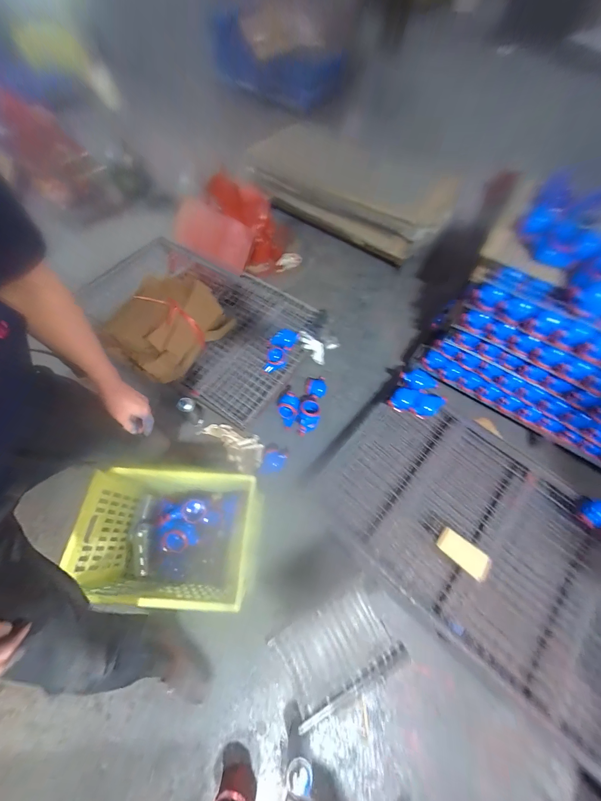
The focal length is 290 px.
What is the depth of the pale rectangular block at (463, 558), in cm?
94.9
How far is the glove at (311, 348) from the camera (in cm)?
133.8
